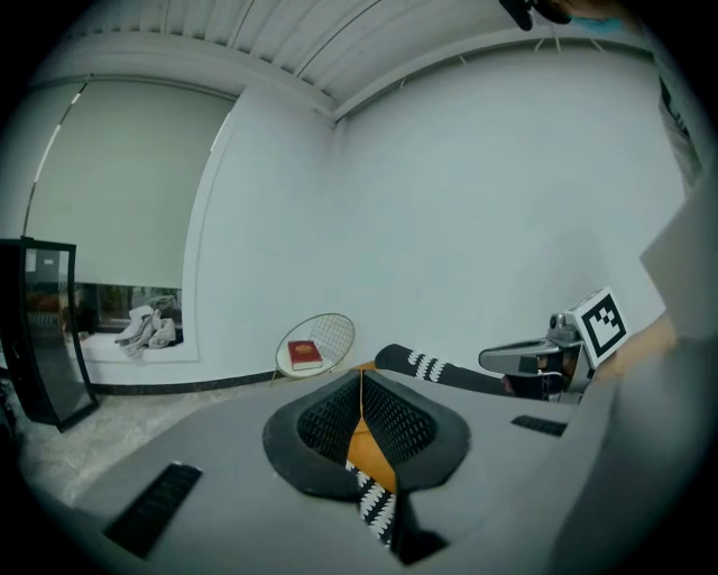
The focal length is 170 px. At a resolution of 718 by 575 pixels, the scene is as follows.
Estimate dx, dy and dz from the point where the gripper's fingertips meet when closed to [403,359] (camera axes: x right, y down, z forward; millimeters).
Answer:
(209, 339, 710)

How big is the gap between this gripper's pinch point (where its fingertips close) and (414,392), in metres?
0.042

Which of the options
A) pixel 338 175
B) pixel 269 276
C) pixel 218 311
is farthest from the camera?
pixel 338 175

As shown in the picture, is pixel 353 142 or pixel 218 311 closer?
pixel 218 311

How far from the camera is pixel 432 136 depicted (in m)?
0.843

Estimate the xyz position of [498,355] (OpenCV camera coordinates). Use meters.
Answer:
(0.178, 0.093, 0.175)

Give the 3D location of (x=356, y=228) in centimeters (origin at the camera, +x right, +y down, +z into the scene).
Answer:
(-3.7, -41.7, 123.6)

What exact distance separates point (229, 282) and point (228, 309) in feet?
0.660

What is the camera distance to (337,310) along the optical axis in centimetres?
129.4

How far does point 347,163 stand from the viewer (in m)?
1.402

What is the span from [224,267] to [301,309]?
0.721 metres

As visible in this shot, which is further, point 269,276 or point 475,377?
point 269,276

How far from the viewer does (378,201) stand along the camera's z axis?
1.112 m

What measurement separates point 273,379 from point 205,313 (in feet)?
2.609

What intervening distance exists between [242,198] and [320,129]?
3.753 feet

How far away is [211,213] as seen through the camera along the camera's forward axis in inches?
36.28

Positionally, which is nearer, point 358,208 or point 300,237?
point 358,208

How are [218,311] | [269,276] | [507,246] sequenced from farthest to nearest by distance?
[269,276], [218,311], [507,246]

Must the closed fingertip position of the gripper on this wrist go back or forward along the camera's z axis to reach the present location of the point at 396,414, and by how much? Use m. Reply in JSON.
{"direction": "back", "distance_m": 0.041}

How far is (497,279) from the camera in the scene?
0.612 meters

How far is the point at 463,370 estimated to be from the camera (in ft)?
2.115

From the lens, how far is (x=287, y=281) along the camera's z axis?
4.539 ft

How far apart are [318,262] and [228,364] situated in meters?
1.157

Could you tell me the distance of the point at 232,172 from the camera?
966mm

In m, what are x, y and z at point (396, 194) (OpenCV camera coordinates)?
(0.229, -0.578, 1.013)

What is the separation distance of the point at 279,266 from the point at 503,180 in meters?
1.570

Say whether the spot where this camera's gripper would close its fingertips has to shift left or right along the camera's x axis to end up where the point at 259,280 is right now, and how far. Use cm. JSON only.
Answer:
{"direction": "left", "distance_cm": 80.7}
